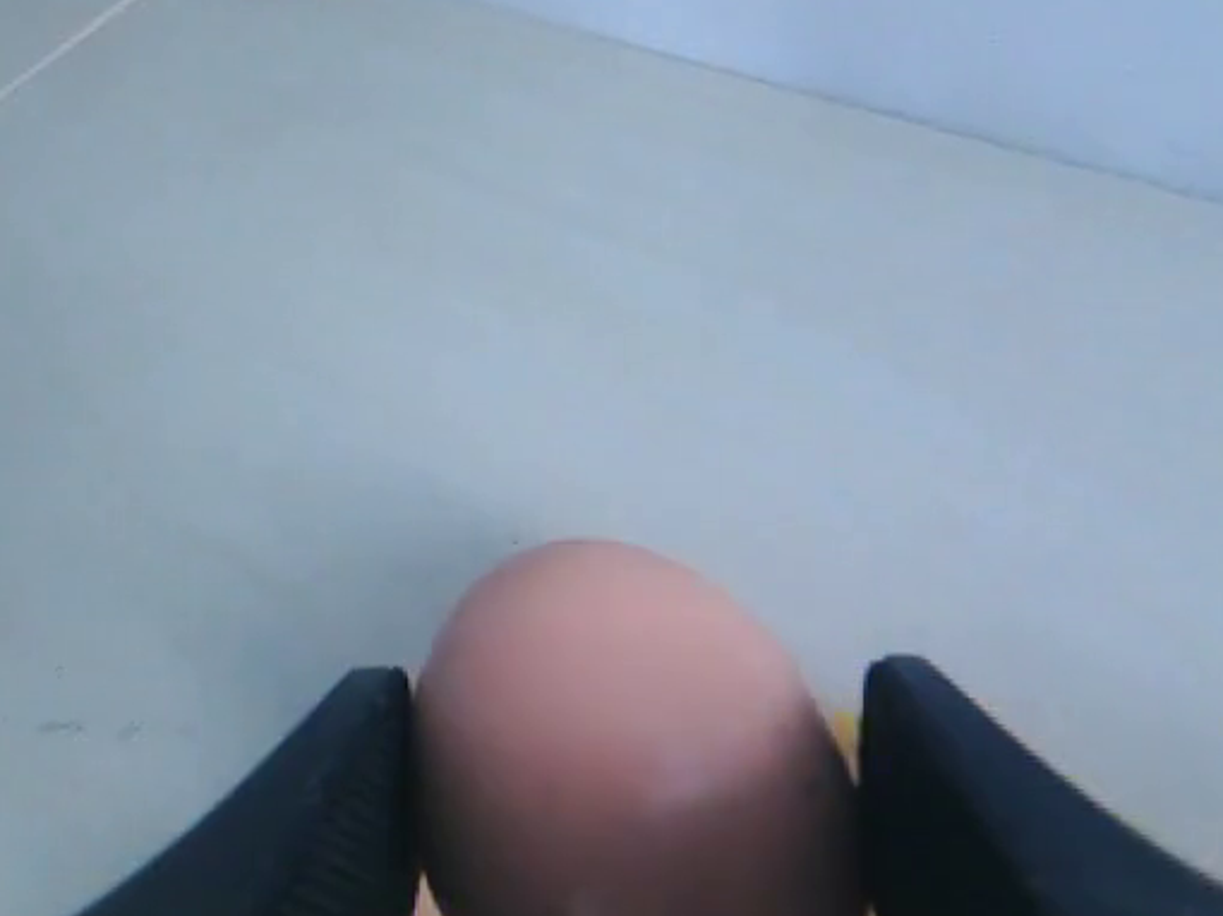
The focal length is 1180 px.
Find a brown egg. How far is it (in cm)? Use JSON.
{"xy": [636, 790], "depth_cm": 10.0}
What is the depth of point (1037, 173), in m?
0.427
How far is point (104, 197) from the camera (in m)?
0.556
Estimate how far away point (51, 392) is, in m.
0.480
